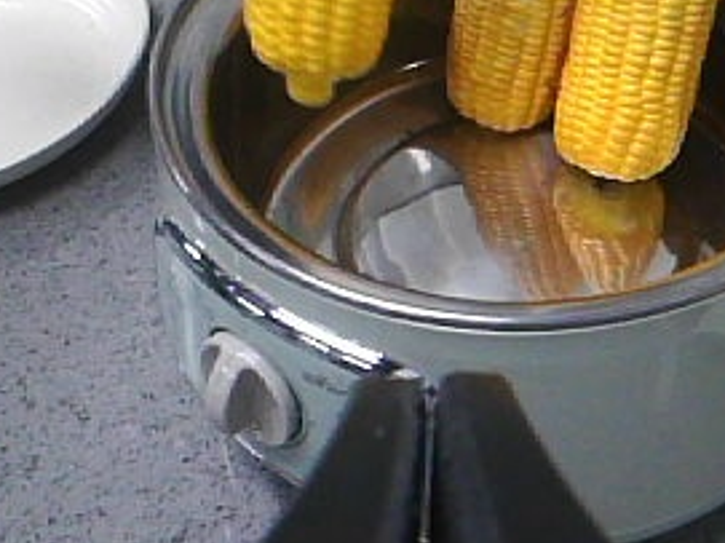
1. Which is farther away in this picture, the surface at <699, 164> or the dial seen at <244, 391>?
surface at <699, 164>
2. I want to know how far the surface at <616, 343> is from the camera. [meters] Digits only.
0.35
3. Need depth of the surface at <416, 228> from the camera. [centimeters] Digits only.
50
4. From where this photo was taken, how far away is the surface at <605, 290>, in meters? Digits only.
0.48
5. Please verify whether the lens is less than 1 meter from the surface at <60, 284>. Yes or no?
yes
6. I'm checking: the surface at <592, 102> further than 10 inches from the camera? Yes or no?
yes
